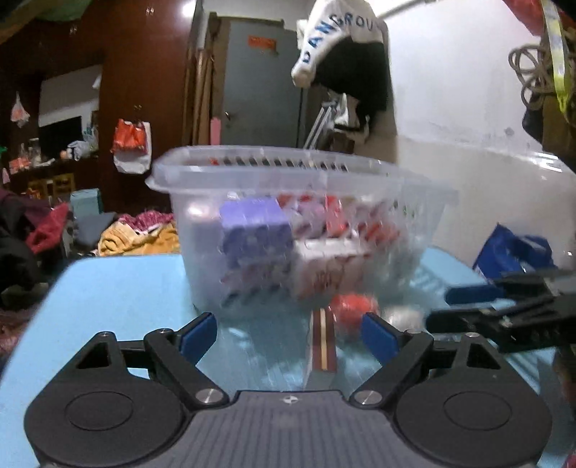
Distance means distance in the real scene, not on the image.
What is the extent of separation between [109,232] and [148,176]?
126.4 centimetres

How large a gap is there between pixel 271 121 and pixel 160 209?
134.8 cm

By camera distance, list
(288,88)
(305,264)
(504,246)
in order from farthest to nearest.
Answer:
(288,88) → (504,246) → (305,264)

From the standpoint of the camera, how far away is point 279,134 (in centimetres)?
248.0

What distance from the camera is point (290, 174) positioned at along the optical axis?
165 mm

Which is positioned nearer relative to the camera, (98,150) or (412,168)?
(412,168)

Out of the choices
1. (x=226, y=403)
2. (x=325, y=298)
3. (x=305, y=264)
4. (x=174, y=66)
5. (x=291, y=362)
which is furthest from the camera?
(x=174, y=66)

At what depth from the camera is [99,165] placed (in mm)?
1818

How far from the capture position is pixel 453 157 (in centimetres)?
79.4

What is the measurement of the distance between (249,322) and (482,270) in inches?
26.52

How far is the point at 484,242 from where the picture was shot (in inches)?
27.81

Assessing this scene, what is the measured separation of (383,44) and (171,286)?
4.843 feet

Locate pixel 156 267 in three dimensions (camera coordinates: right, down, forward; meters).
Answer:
(-0.156, 0.014, 0.288)

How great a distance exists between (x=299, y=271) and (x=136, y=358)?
15.5 cm

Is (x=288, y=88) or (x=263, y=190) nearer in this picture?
(x=263, y=190)

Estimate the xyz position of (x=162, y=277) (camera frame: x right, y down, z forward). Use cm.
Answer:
(-13.9, 2.5, 27.1)

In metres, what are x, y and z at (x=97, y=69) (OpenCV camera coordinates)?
(-1.994, -1.928, 1.722)

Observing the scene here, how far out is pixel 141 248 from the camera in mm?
884

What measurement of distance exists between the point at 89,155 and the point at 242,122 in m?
1.48

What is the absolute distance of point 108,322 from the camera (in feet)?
0.65

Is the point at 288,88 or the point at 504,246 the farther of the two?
the point at 288,88

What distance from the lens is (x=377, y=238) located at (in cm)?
23.3

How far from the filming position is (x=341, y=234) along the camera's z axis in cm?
21.7
